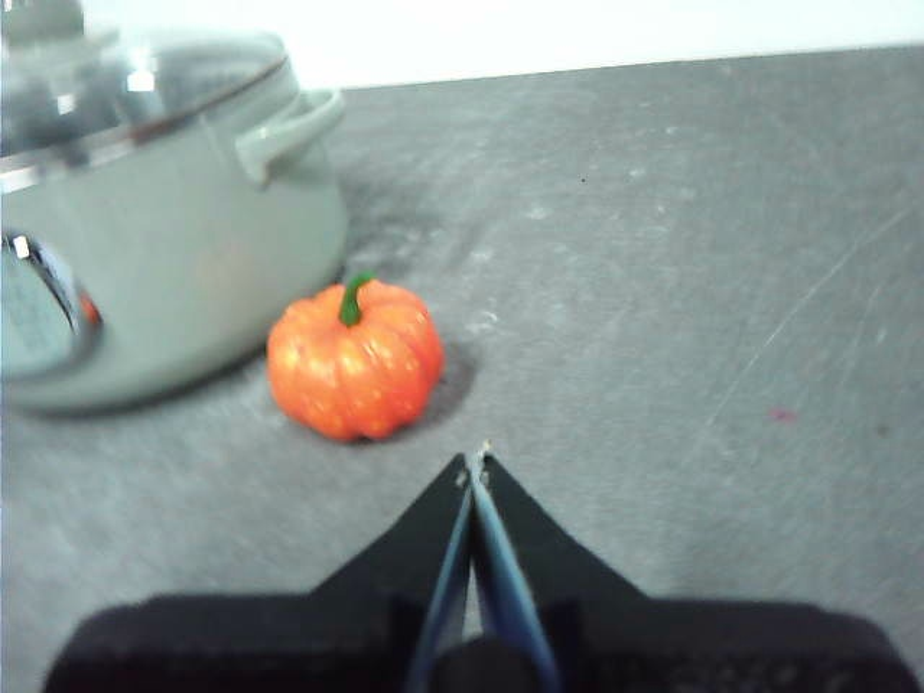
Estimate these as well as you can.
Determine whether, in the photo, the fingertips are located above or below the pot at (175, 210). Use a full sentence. The fingertips appear below the pot at (175, 210) in the photo.
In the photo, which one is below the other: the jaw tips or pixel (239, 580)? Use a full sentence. In the photo, pixel (239, 580) is below the jaw tips.
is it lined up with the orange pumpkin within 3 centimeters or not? Nope
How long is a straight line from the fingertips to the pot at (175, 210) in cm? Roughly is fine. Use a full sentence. The straight-line distance between the gripper tips and the pot is 24 centimeters.
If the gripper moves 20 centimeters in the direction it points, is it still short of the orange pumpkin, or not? Nope
